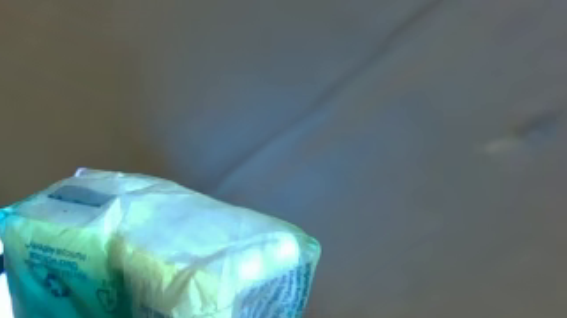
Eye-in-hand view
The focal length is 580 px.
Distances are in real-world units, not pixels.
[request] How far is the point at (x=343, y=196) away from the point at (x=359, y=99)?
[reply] They're about 37mm apart.
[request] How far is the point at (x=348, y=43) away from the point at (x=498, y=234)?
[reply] They're about 77mm apart.
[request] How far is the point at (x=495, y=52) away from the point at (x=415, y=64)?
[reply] They're about 22mm apart.
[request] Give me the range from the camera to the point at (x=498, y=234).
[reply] Approximately 190mm.
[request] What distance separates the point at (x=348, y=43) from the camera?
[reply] 184mm from the camera.
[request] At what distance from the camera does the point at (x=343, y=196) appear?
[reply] Around 207mm.
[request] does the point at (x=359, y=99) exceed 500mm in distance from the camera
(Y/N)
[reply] N
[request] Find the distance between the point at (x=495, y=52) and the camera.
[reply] About 169mm.
